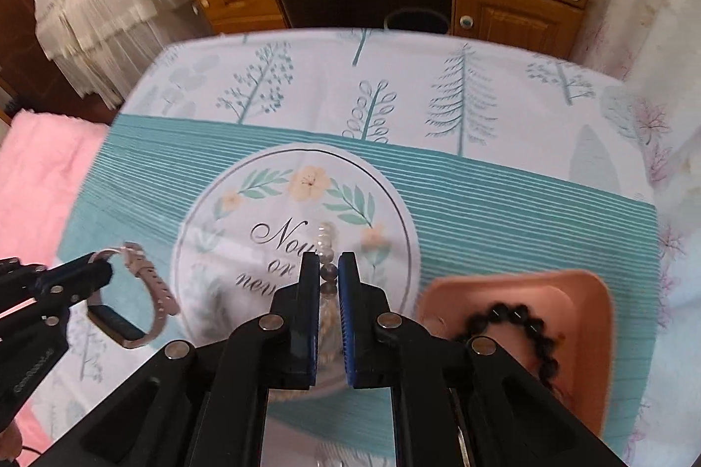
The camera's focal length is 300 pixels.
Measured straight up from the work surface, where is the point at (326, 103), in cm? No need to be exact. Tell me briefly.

Relative to the work surface, the height of the point at (326, 103) is 0 cm.

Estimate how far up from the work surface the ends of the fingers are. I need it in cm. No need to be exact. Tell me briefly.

To bring its tips level with the work surface, the hand must descend 8 cm.

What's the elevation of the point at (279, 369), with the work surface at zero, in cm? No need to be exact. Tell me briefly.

Measured up from the work surface, the point at (279, 369) is at 14 cm.

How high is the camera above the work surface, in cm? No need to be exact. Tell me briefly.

The camera is 21 cm above the work surface.

